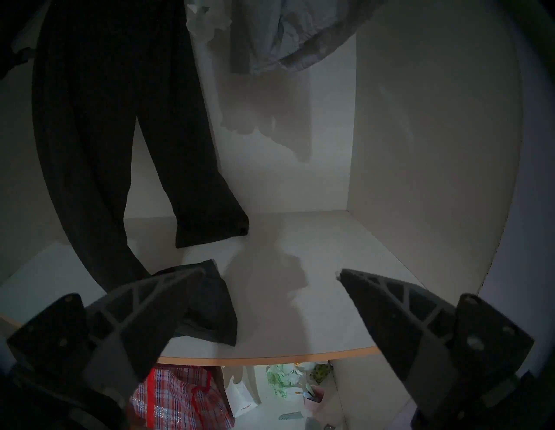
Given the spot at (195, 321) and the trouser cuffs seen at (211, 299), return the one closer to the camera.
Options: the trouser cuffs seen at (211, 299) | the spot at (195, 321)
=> the spot at (195, 321)
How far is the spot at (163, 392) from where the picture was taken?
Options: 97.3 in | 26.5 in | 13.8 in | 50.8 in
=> 26.5 in
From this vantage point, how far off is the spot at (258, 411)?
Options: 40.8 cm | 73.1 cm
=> 73.1 cm
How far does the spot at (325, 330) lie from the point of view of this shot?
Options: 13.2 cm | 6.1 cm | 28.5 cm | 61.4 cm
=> 28.5 cm
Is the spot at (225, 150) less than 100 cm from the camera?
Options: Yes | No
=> Yes
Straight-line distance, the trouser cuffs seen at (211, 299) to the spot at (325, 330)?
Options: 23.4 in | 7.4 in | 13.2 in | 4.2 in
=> 7.4 in
